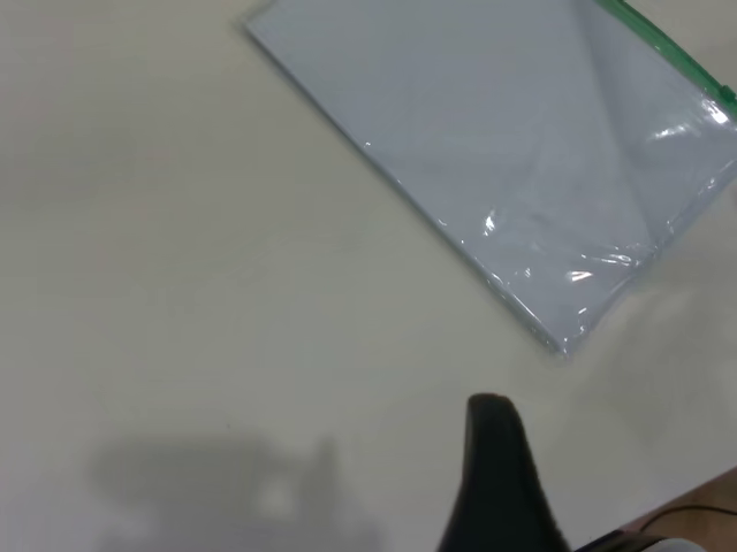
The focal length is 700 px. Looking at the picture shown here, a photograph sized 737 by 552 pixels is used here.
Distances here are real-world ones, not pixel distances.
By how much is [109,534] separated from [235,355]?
0.123 meters

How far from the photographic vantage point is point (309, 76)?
19.40 inches

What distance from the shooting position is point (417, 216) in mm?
488

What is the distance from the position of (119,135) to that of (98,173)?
1.14 inches

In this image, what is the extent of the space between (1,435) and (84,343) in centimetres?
6.7

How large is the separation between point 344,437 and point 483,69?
0.284m

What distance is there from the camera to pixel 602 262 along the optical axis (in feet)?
1.644

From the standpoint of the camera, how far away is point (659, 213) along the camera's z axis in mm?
516

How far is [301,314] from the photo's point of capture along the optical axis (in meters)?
0.458

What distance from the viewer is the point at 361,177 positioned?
1.596 feet

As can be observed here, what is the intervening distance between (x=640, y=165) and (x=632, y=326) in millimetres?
120

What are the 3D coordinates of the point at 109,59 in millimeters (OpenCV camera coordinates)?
(-175, -149, 468)

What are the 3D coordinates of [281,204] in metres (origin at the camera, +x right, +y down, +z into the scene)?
(-0.063, -0.054, 0.471)

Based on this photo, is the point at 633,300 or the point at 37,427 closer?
the point at 37,427

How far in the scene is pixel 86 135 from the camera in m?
0.454

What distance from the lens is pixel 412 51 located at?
20.22 inches

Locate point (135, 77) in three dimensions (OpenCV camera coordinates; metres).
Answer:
(-0.159, -0.137, 0.469)

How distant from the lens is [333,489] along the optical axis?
440 millimetres

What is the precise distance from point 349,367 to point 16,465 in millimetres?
201
